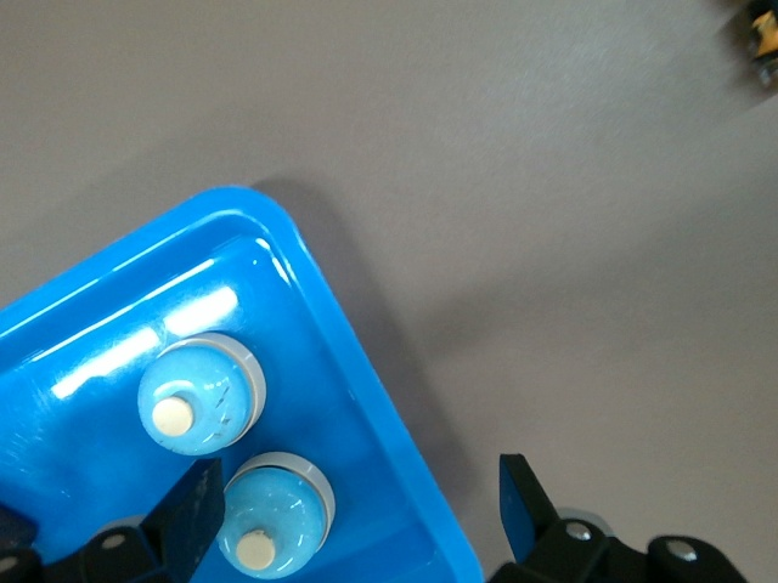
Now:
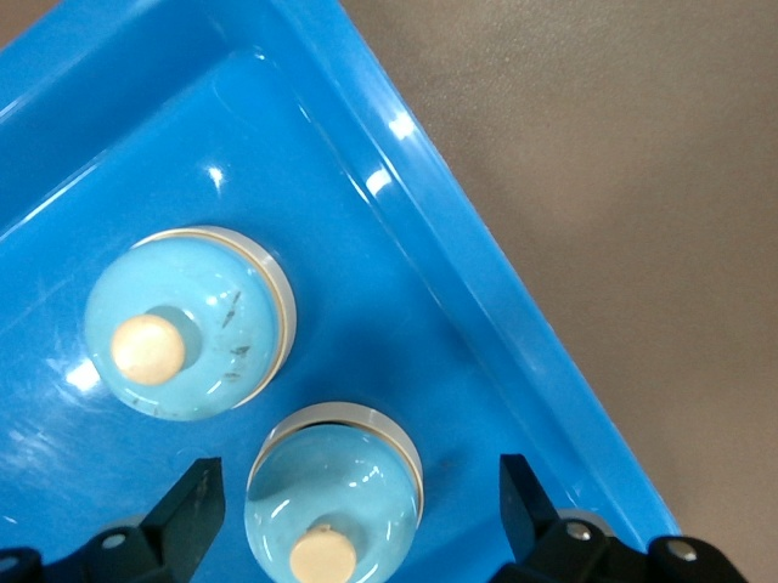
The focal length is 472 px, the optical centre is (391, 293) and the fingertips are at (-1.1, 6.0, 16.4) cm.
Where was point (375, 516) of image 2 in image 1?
[292, 530]
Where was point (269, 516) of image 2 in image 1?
[229, 520]
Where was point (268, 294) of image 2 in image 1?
[246, 387]
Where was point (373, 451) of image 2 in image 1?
[299, 490]
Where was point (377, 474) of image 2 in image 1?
[300, 504]
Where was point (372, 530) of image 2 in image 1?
[289, 538]
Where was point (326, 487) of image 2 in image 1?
[266, 507]
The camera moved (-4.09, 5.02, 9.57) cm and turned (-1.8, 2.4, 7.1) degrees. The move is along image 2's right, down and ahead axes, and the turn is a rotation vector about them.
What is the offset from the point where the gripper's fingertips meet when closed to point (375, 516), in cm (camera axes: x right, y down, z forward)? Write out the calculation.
Match in image 1: (292, 530)
Lens distortion: small
With the camera's turn undone = (292, 530) rotated by (1.8, -2.4, -7.1) degrees = (302, 525)
Shift in x = 302 - 375 = -73 px
Pixels from centre = 302 - 391 = -89 px
Depth = (focal length * move right - pixels from centre * move ahead) / shift = (472 * (-4.09) - (-89) * 9.57) / (-73) = (-1930.48 - (-851.73)) / (-73) = -1078.75 / (-73) = 14.8 cm
Right of the camera = (x - centre x) * depth / focal length = (375 - 391) * 14.8 / 472 = -0.5 cm
Down from the camera = (y - centre y) * depth / focal length = (516 - 293) * 14.8 / 472 = 7.0 cm
From the fingertips = (right, down, depth) - fingertips = (-0.5, 7.0, 14.8) - (-1.1, 6.0, 16.4) = (0.6, 1.0, -1.6) cm
Between the fingers? yes
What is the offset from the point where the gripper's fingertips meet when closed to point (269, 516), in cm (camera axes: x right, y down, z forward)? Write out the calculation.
Match in image 1: (229, 520)
Lens distortion: small
With the camera's turn undone = (229, 520) rotated by (1.8, -2.4, -7.1) degrees = (238, 524)
Shift in x = 238 - 269 = -31 px
Pixels from centre = 238 - 391 = -153 px
Depth = (focal length * move right - pixels from centre * move ahead) / shift = (472 * (-4.09) - (-153) * 9.57) / (-31) = (-1930.48 - (-1464.21)) / (-31) = -466.27 / (-31) = 15.0 cm
Right of the camera = (x - centre x) * depth / focal length = (269 - 391) * 15.0 / 472 = -3.9 cm
Down from the camera = (y - centre y) * depth / focal length = (516 - 293) * 15.0 / 472 = 7.1 cm
From the fingertips = (right, down, depth) - fingertips = (-3.9, 7.1, 15.0) - (-1.1, 6.0, 16.4) = (-2.8, 1.1, -1.4) cm
Between the fingers? maybe
